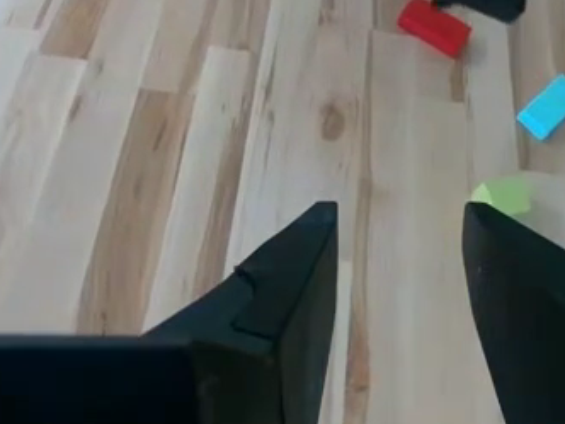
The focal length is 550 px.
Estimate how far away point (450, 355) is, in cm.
37.3
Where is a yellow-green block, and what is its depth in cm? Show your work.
Location: (501, 191)
Opposite edges: (472, 197), (528, 197)
Size in the image = 528 − 472 = 56 px
Physical size ≈ 4.1 cm
Depth = focal length × physical size ÷ size in the image = 550 × 4.1 ÷ 56 = 40.3 cm
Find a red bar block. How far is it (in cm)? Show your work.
Location: (426, 21)
Opposite edges: (403, 8), (465, 44)
Size in the image = √((465 − 403)² + (44 − 8)²) = 72 px
Physical size ≈ 6.4 cm
Depth = focal length × physical size ÷ size in the image = 550 × 6.4 ÷ 72 = 48.9 cm
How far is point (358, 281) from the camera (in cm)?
38.5
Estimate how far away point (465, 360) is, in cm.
37.3
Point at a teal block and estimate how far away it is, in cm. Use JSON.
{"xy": [553, 104], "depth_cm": 47.1}
